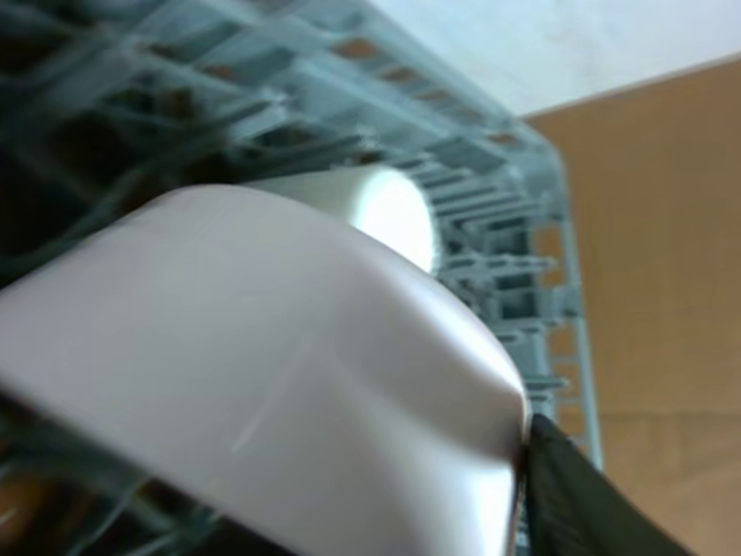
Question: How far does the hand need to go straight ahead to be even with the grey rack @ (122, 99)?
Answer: 14.6 centimeters

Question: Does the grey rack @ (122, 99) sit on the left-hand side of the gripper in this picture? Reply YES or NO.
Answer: YES

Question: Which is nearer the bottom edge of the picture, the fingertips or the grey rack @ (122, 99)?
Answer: the fingertips

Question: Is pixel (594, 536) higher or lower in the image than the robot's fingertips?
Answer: lower

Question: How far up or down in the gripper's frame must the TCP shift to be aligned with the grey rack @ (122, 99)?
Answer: 5.2 centimeters up

